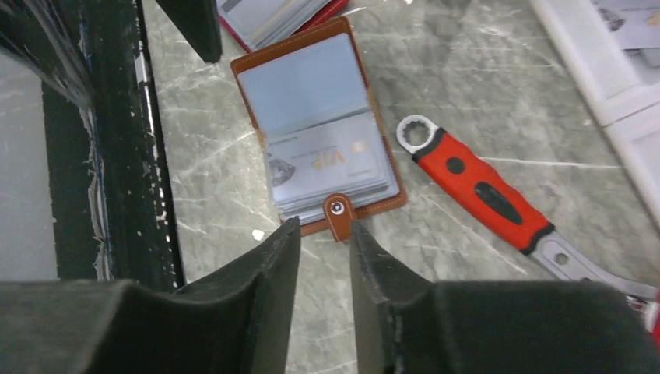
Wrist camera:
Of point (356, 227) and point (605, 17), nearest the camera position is point (356, 227).
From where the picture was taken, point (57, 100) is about 34.4 centimetres away.
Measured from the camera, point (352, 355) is 25.5 centimetres away.
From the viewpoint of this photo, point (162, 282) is 29.2 centimetres away.
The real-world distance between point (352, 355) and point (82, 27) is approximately 42.5 centimetres.
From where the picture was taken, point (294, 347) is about 26.4 centimetres away.
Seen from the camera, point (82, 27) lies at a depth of 35.8 centimetres.
